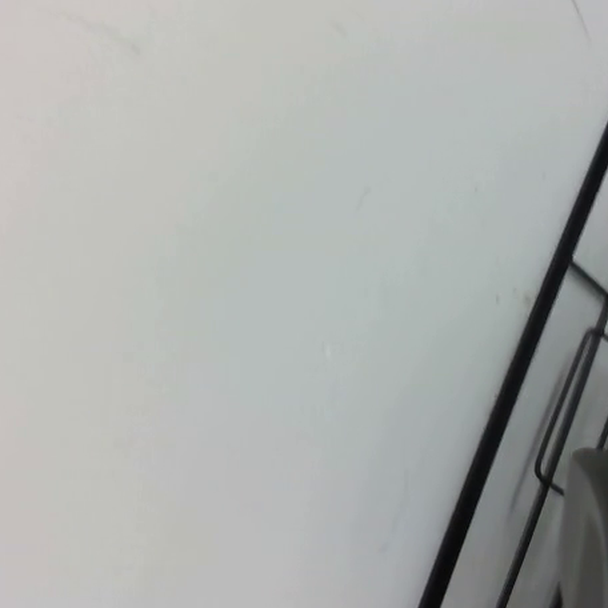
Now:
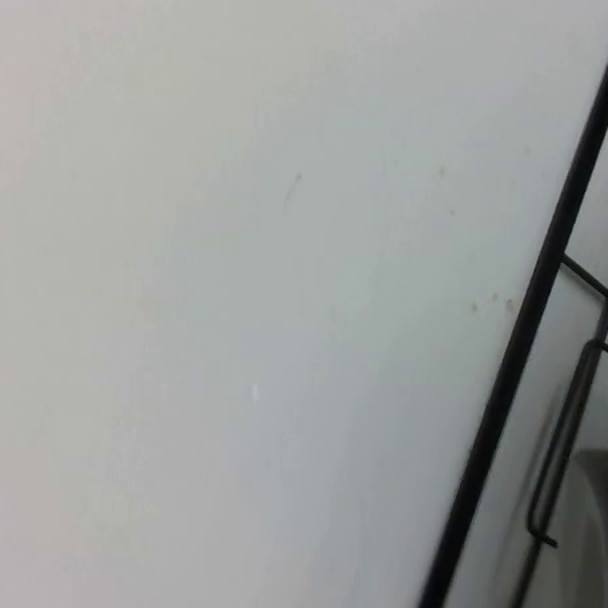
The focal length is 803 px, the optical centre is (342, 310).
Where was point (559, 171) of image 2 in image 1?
[570, 192]
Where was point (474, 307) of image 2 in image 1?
[497, 296]
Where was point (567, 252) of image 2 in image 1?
[574, 258]
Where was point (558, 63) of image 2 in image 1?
[572, 105]
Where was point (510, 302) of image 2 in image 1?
[526, 296]
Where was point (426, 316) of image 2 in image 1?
[460, 300]
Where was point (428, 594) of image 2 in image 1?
[451, 526]
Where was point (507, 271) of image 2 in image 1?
[525, 270]
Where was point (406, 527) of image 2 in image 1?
[436, 468]
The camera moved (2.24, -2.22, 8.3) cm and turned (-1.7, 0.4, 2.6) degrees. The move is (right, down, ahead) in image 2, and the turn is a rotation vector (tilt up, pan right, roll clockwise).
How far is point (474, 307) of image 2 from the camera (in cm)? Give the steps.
In image 1: (497, 296)
Lens distortion: small
Without the rotation = (497, 296) rotated by (1.7, -0.4, -2.6) degrees = (490, 265)
Shift in y = 265 − 307 = -42 px
Pixels from centre = 265 − 310 = -45 px
Depth = (focal length × move down − pixels from centre × move ahead) ÷ shift = (803 × (-2.22) − (-45) × 8.3) ÷ (-42) = (-1782.66 − (-373.5)) ÷ (-42) = -1409.16 ÷ (-42) = 33.6 cm
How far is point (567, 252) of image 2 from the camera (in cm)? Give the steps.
In image 1: (574, 258)
Lens distortion: small
Without the rotation = (574, 258) rotated by (1.7, -0.4, -2.6) degrees = (565, 224)
Shift in y = 224 − 252 = -28 px
Pixels from centre = 224 − 310 = -86 px
Depth = (focal length × move down − pixels from centre × move ahead) ÷ shift = (803 × (-2.22) − (-86) × 8.3) ÷ (-28) = (-1782.66 − (-713.8)) ÷ (-28) = -1068.86 ÷ (-28) = 38.2 cm
